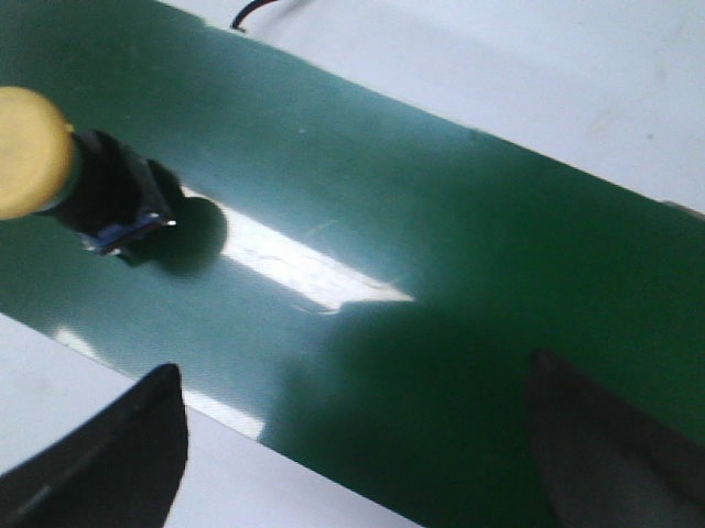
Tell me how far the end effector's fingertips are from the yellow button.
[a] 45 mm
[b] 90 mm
[b] 90 mm
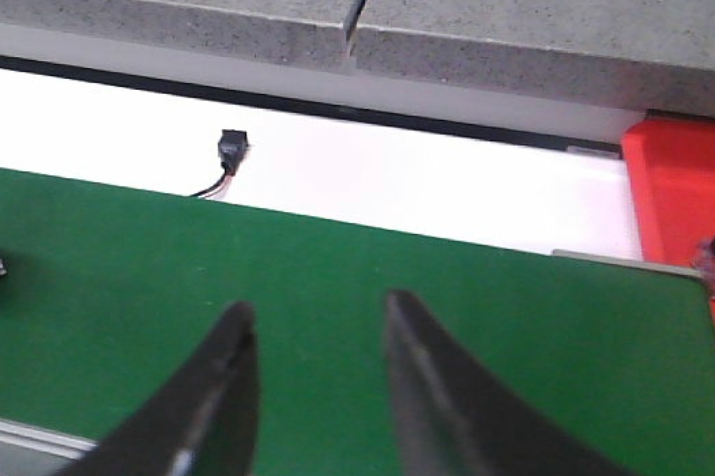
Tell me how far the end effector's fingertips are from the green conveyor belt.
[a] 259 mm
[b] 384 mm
[a] 259 mm
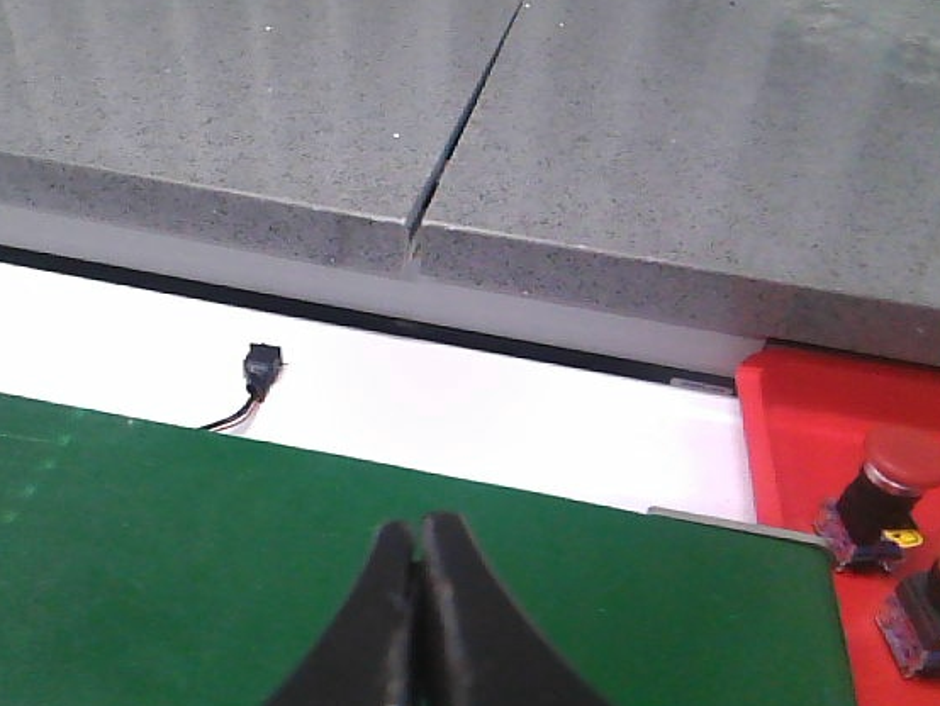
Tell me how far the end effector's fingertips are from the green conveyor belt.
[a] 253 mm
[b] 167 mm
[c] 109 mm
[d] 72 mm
[a] 253 mm
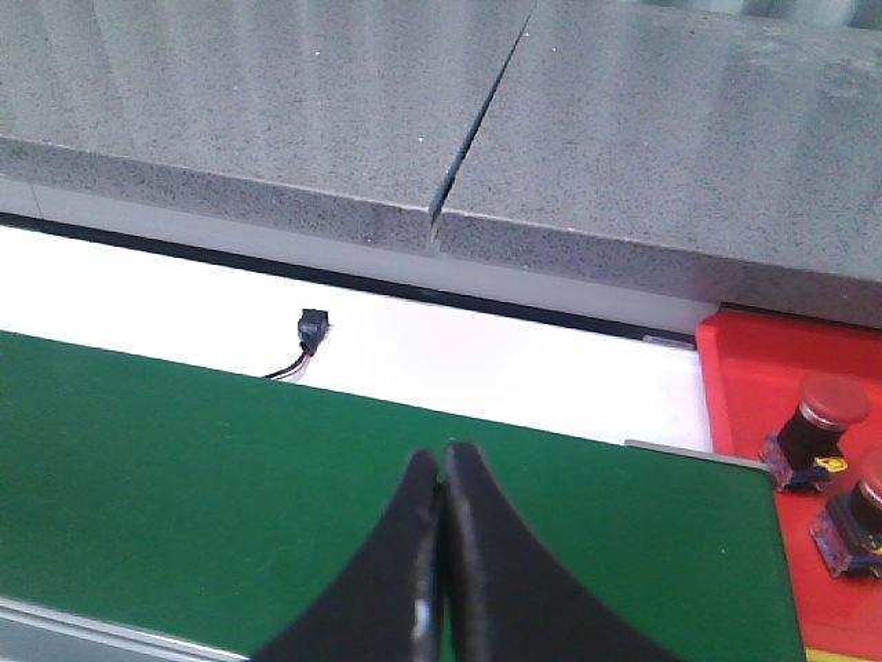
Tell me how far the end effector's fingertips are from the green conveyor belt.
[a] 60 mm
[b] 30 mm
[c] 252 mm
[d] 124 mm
[c] 252 mm
